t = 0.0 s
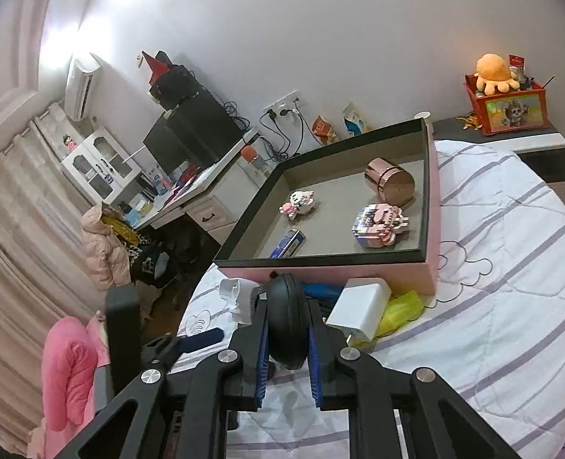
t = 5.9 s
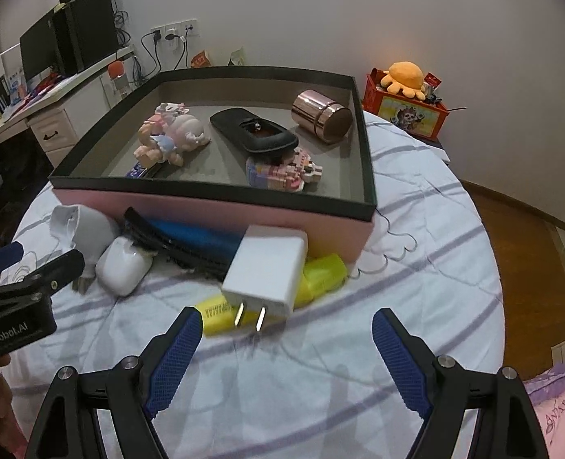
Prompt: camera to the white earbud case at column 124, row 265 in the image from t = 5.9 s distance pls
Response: 153mm

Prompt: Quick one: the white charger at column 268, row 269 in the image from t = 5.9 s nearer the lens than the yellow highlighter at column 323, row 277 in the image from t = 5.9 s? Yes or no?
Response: yes

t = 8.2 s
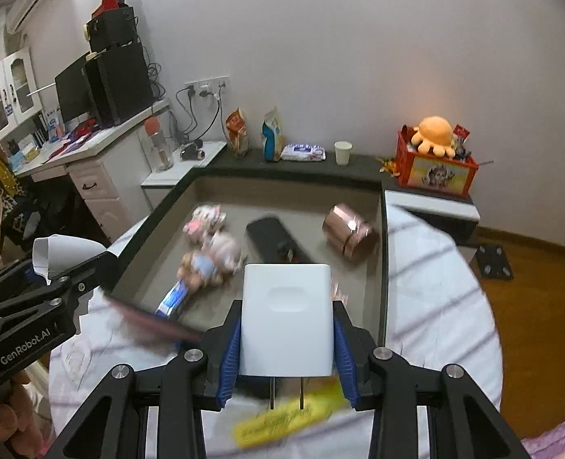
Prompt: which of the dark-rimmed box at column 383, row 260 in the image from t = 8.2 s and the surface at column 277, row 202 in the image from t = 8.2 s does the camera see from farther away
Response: the surface at column 277, row 202 in the image from t = 8.2 s

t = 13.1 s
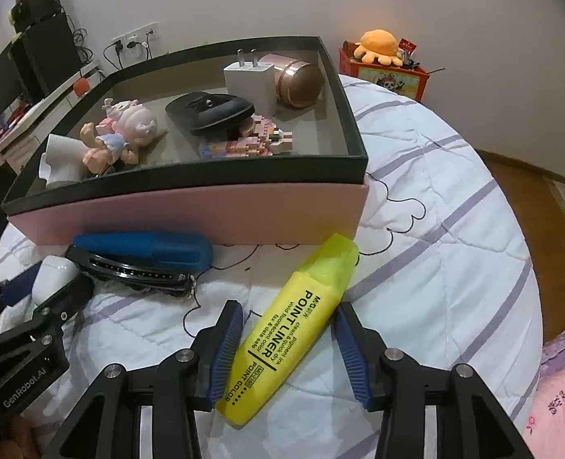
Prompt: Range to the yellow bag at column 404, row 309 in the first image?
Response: 179mm

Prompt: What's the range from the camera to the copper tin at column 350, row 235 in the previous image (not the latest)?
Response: 257mm

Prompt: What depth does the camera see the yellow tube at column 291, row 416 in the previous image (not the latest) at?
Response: 159mm

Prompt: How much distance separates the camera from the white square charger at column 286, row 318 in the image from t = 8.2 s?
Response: 97mm

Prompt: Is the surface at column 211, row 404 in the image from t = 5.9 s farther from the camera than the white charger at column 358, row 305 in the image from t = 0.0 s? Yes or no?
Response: no

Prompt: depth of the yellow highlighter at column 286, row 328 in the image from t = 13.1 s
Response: 100mm

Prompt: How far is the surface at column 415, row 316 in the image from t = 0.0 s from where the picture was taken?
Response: 176mm

